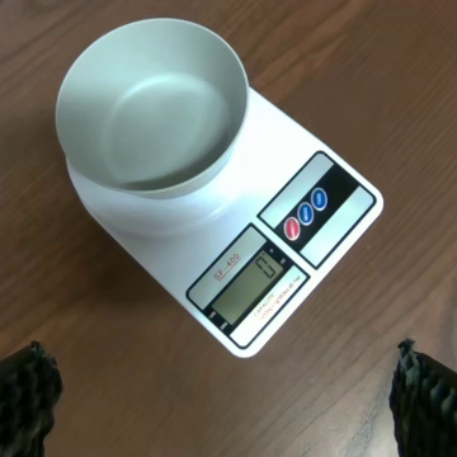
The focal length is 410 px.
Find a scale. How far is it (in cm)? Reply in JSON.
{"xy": [240, 243], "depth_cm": 28.6}
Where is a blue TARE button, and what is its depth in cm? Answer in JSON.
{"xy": [319, 194], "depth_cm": 29.2}
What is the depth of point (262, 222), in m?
0.29
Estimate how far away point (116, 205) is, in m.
0.28
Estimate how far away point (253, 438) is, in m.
0.27
